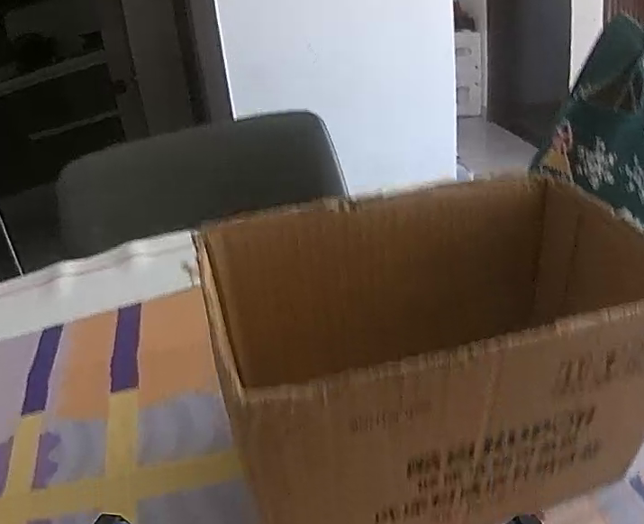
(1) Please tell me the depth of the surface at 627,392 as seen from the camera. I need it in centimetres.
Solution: 24.2
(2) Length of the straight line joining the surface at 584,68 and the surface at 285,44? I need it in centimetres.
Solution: 100.0
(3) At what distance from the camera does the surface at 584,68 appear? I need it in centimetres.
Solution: 43.2
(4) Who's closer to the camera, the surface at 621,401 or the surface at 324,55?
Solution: surface at 621,401
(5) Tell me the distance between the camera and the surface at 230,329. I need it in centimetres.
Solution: 33.8
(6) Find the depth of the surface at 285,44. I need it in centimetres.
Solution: 130.8
